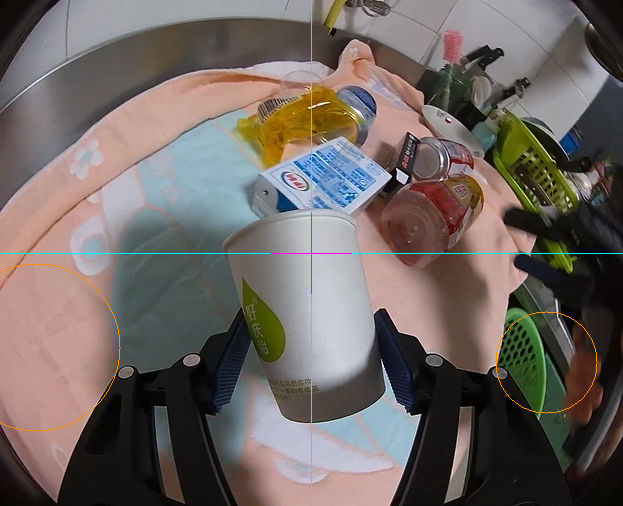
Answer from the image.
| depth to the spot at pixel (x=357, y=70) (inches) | 18 |
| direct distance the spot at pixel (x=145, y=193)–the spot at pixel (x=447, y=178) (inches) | 11 |
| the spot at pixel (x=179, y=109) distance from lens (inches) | 8 |
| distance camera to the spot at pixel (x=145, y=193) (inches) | 6 |
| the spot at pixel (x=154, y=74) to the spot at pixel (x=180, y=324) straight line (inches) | 11 |
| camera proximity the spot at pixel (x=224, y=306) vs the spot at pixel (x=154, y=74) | spot at pixel (x=224, y=306) |
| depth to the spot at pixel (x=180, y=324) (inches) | 5 |
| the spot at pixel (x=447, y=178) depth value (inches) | 8 |
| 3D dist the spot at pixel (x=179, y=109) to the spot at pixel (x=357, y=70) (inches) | 18 |
